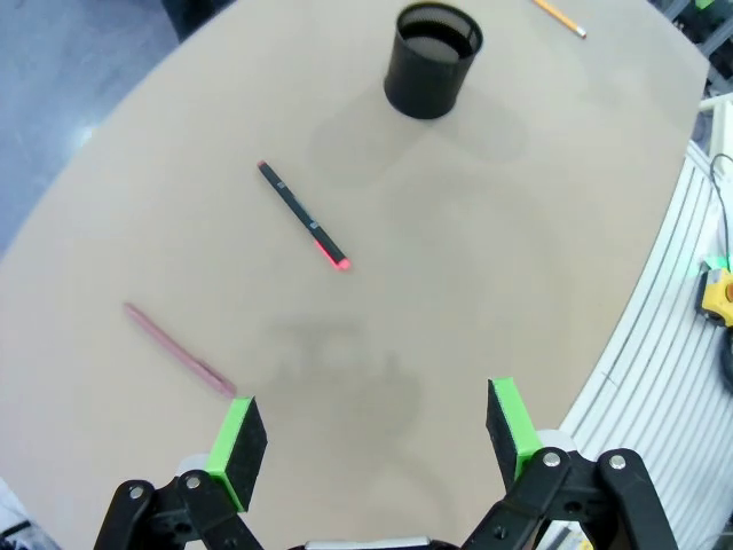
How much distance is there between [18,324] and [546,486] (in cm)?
51.2

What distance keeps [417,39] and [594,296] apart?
0.334m

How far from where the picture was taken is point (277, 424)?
362 mm

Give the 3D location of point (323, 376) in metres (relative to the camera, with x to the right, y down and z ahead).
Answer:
(-0.041, 0.085, 0.373)

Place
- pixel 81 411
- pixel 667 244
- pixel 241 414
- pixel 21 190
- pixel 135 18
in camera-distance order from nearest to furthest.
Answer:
pixel 241 414
pixel 81 411
pixel 667 244
pixel 21 190
pixel 135 18

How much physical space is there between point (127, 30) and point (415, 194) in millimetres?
1889

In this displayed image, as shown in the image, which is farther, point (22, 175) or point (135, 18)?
point (135, 18)

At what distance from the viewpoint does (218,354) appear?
0.368 meters

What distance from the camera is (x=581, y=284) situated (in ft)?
1.344

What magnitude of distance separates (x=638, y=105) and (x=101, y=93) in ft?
6.099

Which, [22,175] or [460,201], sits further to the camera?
[22,175]

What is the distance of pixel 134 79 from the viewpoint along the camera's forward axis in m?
1.400

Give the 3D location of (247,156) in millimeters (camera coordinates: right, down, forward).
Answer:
(-123, -129, 400)

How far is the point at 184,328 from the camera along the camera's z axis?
1.209 feet

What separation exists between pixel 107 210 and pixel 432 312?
355 mm

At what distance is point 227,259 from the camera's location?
382mm

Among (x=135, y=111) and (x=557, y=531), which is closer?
(x=135, y=111)

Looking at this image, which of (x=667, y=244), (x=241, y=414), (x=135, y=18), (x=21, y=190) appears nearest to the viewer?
(x=241, y=414)

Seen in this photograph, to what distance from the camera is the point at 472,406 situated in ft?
1.244

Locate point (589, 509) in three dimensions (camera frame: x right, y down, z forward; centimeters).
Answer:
(5.7, 5.8, 8.6)

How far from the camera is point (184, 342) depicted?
0.367 meters

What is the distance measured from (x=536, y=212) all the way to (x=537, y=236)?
27 mm

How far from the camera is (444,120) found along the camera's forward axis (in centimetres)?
42.5
